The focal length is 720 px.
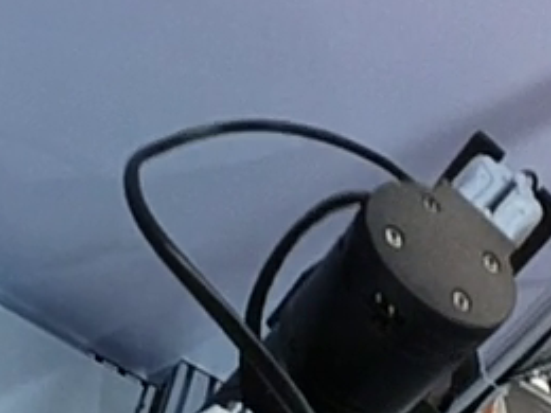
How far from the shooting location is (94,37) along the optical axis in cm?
63.6

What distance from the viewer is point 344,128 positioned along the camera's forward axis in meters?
0.661

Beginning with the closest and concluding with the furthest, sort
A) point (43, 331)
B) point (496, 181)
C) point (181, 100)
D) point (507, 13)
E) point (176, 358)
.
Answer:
1. point (496, 181)
2. point (507, 13)
3. point (181, 100)
4. point (43, 331)
5. point (176, 358)

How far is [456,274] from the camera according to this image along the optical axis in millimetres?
206

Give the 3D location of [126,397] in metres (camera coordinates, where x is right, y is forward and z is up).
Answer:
(-0.154, 0.731, -0.202)

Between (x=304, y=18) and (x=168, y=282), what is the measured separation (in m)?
0.315

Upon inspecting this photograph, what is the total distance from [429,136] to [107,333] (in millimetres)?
417

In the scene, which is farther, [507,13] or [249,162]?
[249,162]

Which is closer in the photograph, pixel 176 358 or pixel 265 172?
pixel 265 172

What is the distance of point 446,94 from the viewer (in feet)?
2.100

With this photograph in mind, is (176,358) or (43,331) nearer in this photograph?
(43,331)

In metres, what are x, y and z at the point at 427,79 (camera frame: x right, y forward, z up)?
(0.138, 0.635, 0.113)

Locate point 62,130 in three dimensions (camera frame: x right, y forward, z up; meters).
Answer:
(-0.208, 0.682, 0.075)

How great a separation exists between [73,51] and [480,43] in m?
0.372

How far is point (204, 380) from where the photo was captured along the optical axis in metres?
0.811

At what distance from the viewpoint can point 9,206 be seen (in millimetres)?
727

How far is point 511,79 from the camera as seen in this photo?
0.628 metres

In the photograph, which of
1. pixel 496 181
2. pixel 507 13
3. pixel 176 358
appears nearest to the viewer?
pixel 496 181

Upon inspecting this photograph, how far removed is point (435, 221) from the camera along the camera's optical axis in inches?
8.63

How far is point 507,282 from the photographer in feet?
0.707

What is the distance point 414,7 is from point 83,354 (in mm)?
483

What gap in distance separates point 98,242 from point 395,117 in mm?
330

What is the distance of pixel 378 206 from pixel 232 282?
1.784ft
